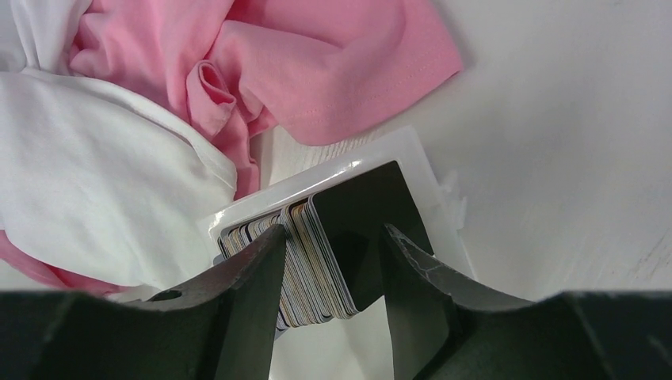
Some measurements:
The spot at x=436, y=262 has a depth from the camera of 9.9 cm.
The spot at x=539, y=233 has a depth from the camera of 18.7 cm.
The distance from the camera to the spot at x=489, y=133 is 18.7 cm.
Between the spot at x=602, y=204 and the spot at x=209, y=272, the lens is nearest to the spot at x=209, y=272.
